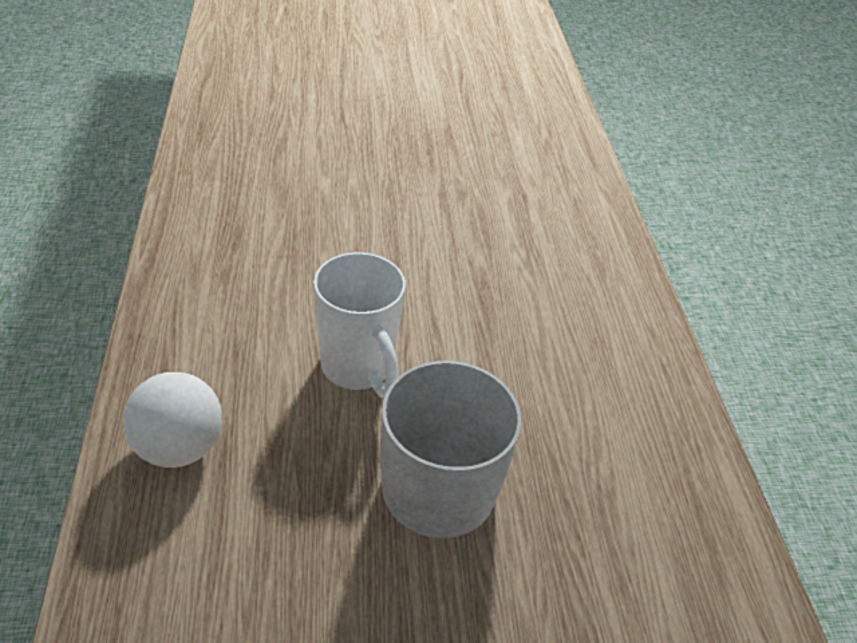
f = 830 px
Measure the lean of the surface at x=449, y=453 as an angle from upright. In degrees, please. 90
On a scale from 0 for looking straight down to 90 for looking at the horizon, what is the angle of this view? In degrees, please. 46
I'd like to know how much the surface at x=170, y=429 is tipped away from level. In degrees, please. 51
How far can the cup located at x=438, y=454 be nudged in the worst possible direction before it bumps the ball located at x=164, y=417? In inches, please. 4.8
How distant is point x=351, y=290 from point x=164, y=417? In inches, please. 7.7
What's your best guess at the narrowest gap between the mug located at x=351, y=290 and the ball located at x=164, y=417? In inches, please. 3.8
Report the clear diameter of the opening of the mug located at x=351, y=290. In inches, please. 2.7
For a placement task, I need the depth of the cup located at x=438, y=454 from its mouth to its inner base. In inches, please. 3.5
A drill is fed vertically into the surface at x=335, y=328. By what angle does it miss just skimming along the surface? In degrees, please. 2
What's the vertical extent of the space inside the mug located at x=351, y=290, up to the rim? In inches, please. 3.5
